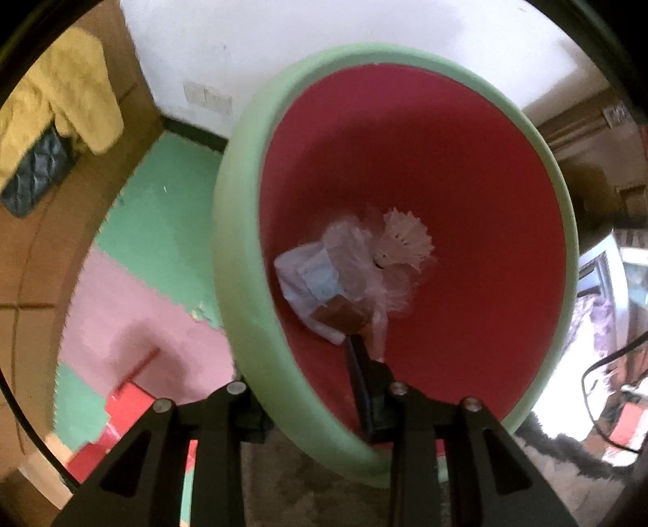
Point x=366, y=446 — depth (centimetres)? Roughly 6.3 cm
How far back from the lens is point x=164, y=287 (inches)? Roughly 29.9 in
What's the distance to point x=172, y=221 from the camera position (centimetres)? Roughly 77.3 cm
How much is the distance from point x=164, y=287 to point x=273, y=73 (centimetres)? Roughly 75.2 cm
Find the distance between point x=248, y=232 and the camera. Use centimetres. Roughly 6.1 cm
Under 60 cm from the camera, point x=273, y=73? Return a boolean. True
